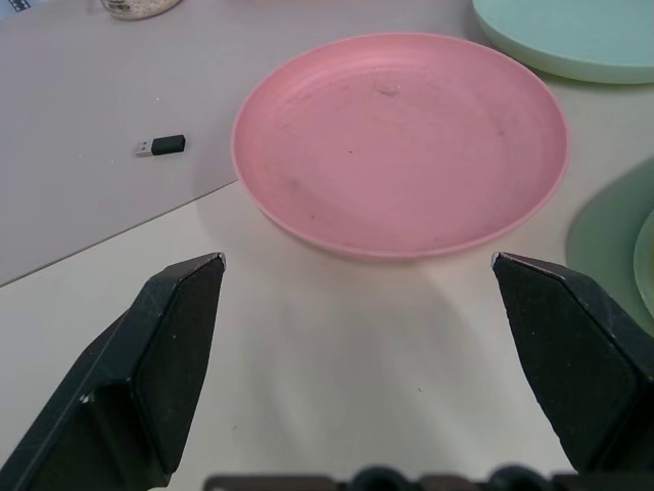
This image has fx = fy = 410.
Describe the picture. Between a gripper's two black jaws, a pink plate sits on a white table, with a small black USB dongle to its left and green dishes to its right.
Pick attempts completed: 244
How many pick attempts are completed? 244 pick attempts have been completed.
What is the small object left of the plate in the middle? A black USB dongle
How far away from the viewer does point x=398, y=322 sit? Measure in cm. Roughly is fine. 19 cm.
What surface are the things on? They are on a plain white tabletop with a visible seam.
